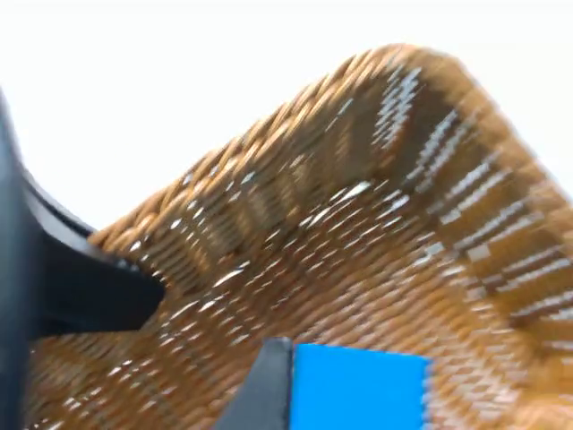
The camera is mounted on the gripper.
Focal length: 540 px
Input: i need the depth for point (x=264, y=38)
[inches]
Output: Maybe 18.8 inches.
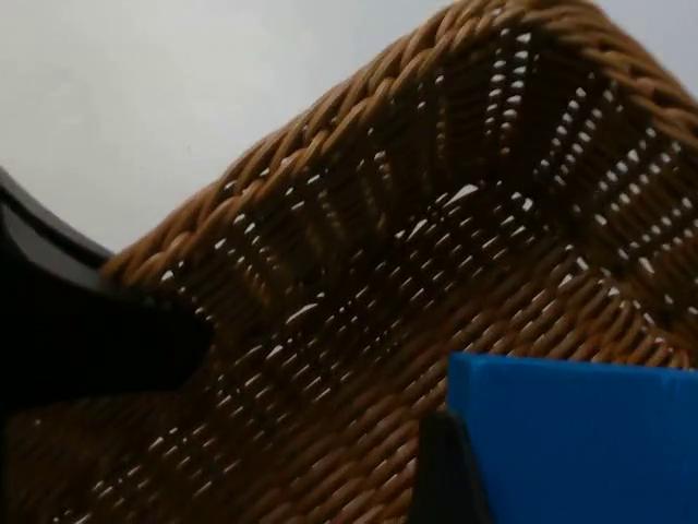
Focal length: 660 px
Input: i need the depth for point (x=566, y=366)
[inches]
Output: Maybe 4.5 inches.
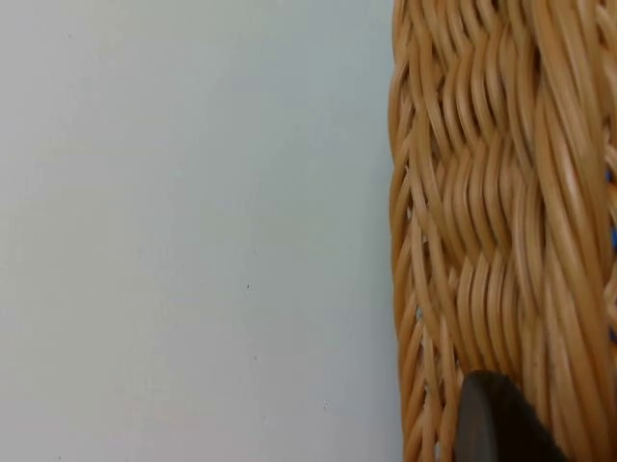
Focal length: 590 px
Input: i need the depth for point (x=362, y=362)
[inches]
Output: Maybe 11.5 inches.
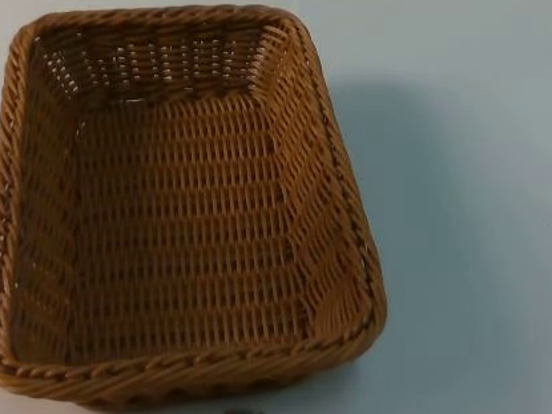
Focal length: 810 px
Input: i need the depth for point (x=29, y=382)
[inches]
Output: Maybe 14.5 inches.
